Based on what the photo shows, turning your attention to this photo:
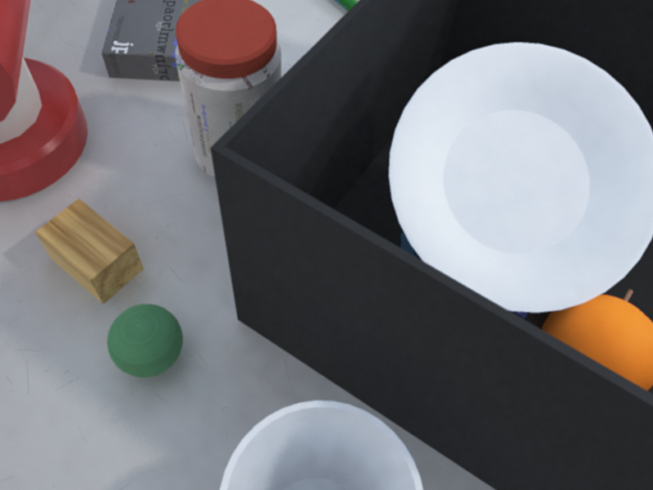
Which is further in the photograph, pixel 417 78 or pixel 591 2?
pixel 417 78

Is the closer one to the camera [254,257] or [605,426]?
[605,426]

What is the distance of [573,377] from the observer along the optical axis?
235 millimetres

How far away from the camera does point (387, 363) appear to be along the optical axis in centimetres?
32.5

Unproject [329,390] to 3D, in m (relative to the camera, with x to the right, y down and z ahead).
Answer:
(0.002, 0.088, 0.392)

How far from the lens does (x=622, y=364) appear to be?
322mm

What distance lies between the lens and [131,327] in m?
0.361

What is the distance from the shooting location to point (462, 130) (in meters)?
0.372

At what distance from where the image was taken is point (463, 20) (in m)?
0.466

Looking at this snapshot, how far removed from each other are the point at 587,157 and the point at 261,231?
0.199 metres

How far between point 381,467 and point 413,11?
0.850 ft

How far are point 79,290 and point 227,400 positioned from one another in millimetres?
123

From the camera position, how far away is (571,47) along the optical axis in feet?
1.418

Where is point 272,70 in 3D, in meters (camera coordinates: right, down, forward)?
(-0.033, -0.106, 0.393)

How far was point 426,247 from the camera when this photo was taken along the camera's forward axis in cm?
34.6

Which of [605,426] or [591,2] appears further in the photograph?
[591,2]

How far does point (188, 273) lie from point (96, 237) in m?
0.062
